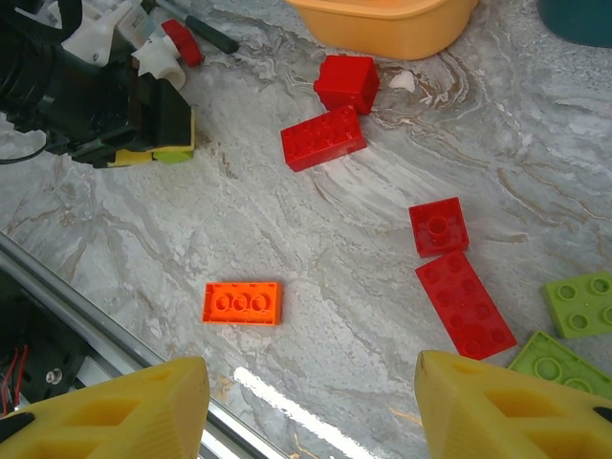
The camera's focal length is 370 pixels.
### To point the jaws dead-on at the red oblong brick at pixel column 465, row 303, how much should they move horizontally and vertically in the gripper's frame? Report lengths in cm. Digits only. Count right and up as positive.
[9.3, -6.2]

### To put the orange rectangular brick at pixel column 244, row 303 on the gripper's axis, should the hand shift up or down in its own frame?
down

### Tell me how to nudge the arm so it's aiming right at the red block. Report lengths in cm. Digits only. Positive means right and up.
[3.0, 5.3]

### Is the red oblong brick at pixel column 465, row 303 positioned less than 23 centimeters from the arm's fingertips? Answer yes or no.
yes

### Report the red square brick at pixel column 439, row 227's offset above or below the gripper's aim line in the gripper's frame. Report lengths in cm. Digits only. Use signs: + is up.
-2.8

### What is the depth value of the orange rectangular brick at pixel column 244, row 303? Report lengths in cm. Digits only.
28.9

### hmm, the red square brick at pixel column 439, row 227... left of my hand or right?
right

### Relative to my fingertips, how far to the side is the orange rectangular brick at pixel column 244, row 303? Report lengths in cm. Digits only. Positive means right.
-4.9

